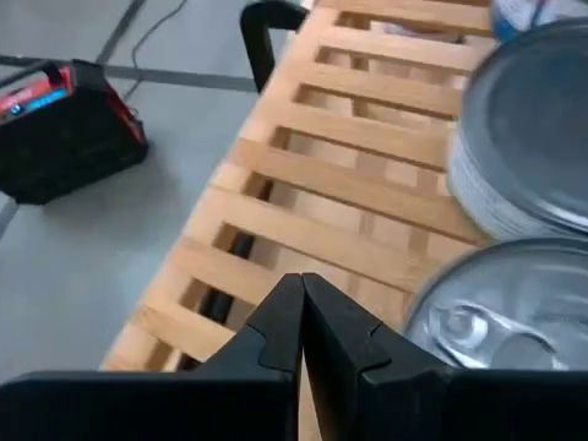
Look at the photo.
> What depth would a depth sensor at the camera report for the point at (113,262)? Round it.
approximately 52 inches
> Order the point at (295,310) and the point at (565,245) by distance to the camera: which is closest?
the point at (295,310)
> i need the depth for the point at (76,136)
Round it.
approximately 50 inches
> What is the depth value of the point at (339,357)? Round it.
approximately 3 inches
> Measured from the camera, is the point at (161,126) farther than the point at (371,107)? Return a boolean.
true
